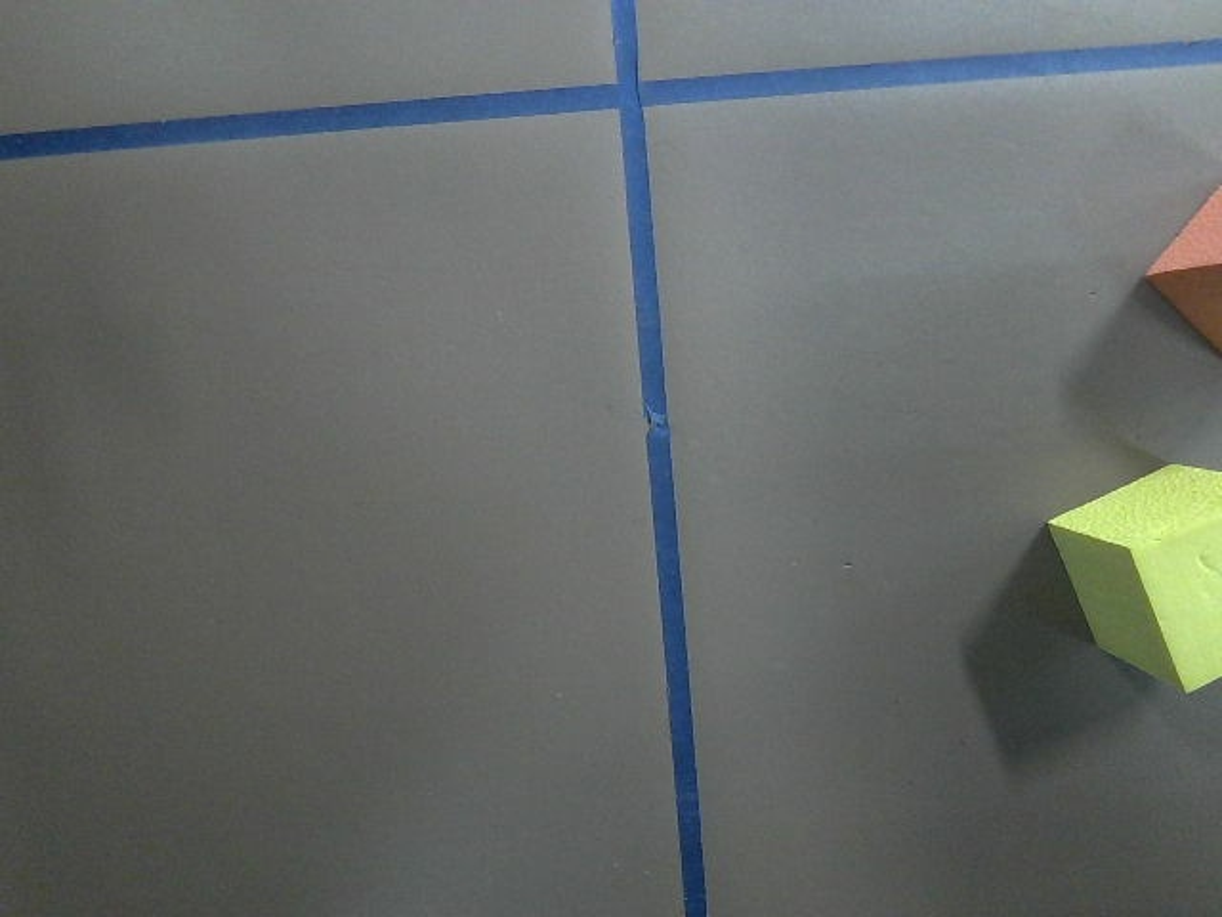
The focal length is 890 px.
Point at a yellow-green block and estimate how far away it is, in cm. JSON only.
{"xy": [1138, 549], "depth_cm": 32.4}
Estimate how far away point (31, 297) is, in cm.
36.2
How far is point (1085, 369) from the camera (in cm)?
37.7
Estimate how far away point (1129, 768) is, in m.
0.393
